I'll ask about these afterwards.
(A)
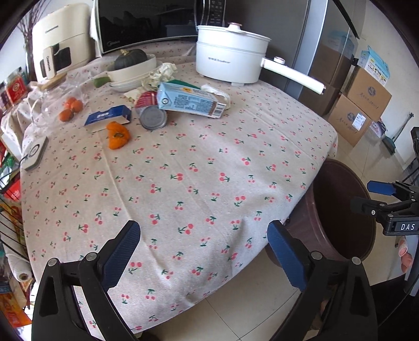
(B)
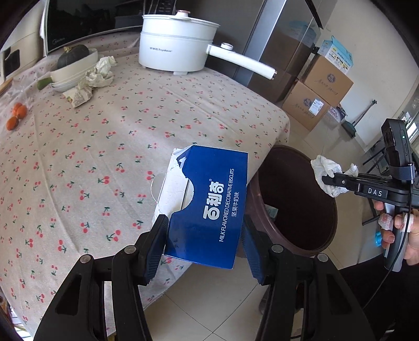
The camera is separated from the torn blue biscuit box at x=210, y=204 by 10.5 centimeters.
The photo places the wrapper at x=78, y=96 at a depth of 23.4 centimeters.
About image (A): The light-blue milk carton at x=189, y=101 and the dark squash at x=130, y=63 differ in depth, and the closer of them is the light-blue milk carton.
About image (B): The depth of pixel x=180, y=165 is 12.4 centimeters.
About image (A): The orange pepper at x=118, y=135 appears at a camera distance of 23.4 centimeters.
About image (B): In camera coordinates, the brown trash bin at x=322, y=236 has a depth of 28.2 centimeters.
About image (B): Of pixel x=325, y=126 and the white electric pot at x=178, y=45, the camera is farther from pixel x=325, y=126.
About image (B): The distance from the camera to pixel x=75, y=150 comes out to 18.9 centimeters.
